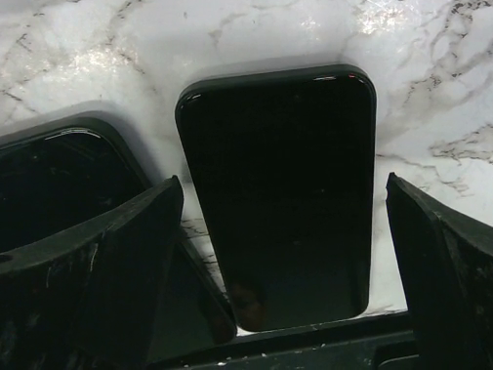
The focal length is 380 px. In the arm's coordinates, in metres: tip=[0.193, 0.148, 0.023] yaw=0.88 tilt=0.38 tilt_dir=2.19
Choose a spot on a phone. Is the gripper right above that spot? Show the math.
Phone: at (276, 193)
Where the gripper would land: (282, 179)
Gap right in the picture ≈ -0.003 m
Gap up in the picture ≈ -0.006 m
Picture right, in the arm's axes = (cos(yaw), sin(yaw)) = (cos(0.88), sin(0.88)) = (0.637, 0.771)
Picture up, in the arm's axes = (-sin(yaw), cos(yaw)) = (-0.771, 0.637)
Move = gap right · picture right + gap up · picture up = -0.003 · (0.637, 0.771) + (-0.006) · (-0.771, 0.637) = (0.003, -0.006) m
Target = tip + move = (0.193, 0.148) + (0.003, -0.006) = (0.196, 0.142) m
Length of the move = √(0.003² + (-0.006)²) = 0.007 m
Lined up (within 0.02 m)? 0.007 < 0.02, so yes
